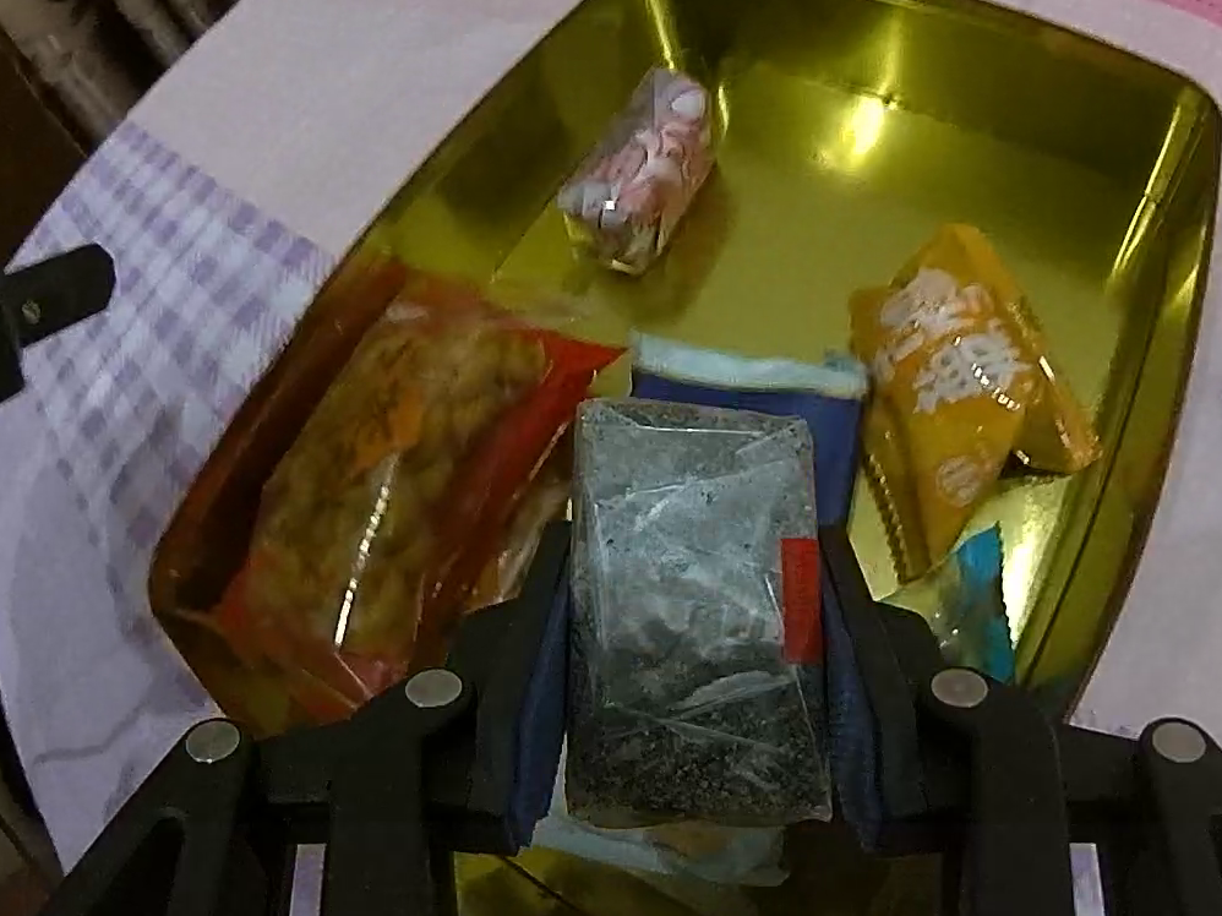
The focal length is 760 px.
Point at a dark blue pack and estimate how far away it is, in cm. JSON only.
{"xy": [748, 382], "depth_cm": 16.9}
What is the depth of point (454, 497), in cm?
14.1
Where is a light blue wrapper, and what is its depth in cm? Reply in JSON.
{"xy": [976, 596], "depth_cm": 13.4}
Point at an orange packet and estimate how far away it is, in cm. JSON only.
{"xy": [969, 396], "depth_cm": 14.0}
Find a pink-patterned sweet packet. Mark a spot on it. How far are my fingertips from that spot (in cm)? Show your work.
Where the fingertips would meet: pixel (700, 561), depth ≈ 12.9 cm
Pink-patterned sweet packet: pixel (643, 181), depth ≈ 18.7 cm
Forward = object depth − fingertip depth = 18.7 − 12.9 = 5.8 cm
Right of the fingertips ≈ -1.4 cm
Down from the fingertips ≈ -7.9 cm
Distance = √(forward² + right² + down²) = √(5.8² + (-1.4)² + (-7.9)²) = 9.9 cm
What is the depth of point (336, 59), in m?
0.30
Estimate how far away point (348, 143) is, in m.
0.27
